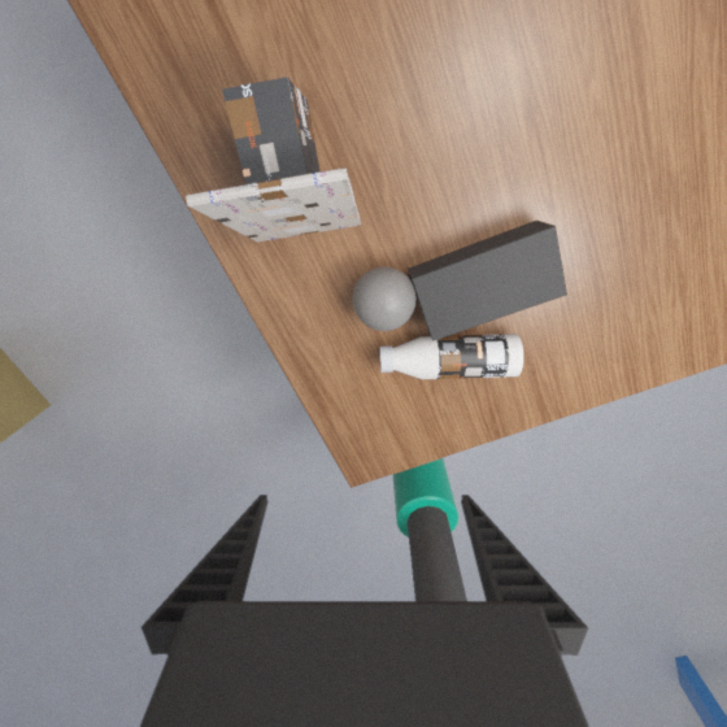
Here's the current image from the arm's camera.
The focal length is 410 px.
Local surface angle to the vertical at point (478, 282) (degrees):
90
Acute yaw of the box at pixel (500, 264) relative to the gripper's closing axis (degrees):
21
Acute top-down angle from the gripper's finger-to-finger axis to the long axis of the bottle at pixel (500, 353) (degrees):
2
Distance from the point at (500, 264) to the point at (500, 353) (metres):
0.098
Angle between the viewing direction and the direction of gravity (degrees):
26
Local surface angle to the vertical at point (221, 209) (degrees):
18
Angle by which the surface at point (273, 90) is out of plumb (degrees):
90
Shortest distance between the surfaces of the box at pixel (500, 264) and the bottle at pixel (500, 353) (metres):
0.006
